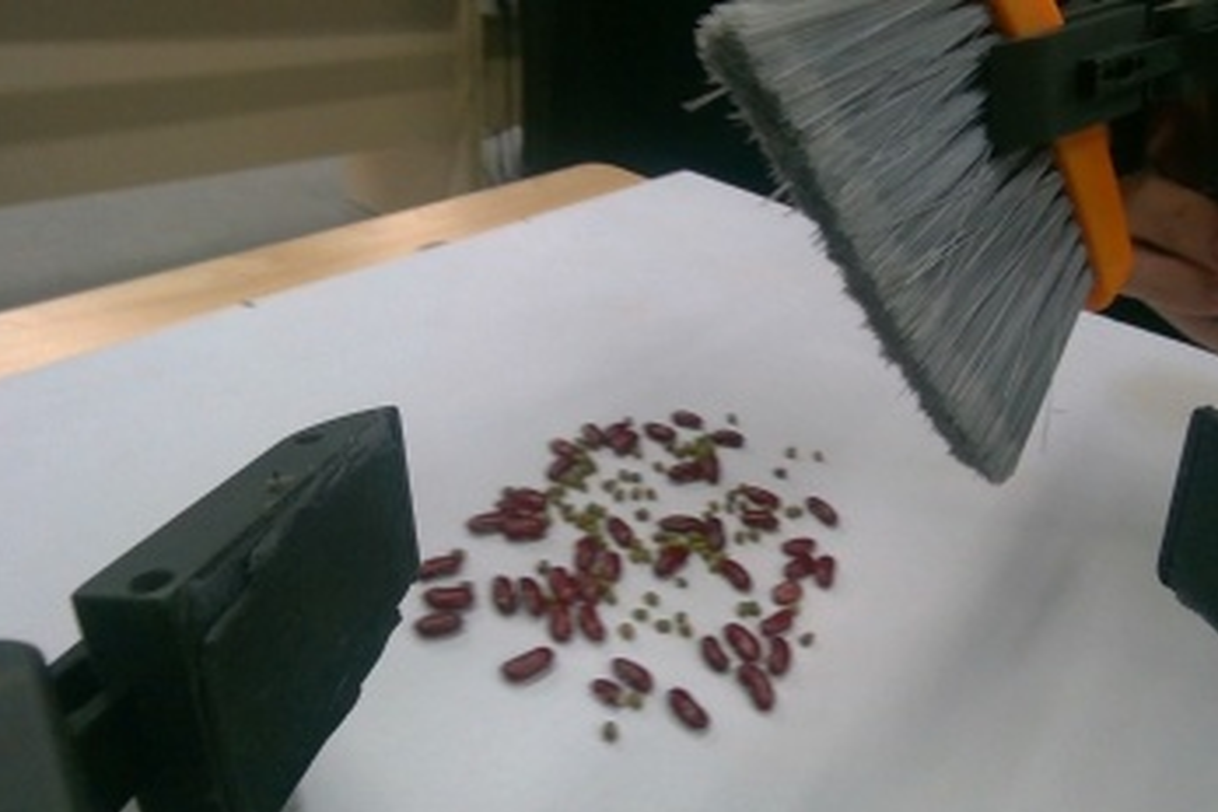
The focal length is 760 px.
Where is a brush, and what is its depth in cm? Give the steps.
Location: (971, 225)
Endpoints: (835, 259), (1144, 66)
Size in pixels = √((1144 - 835)² + (259 - 66)²) = 364 px
Physical size ≈ 8.3 cm
Distance = focal length · physical size / size in pixels = 760 · 8.3 / 364 = 17.3 cm
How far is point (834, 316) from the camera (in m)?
0.479
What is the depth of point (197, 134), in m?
1.365
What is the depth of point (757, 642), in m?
0.256
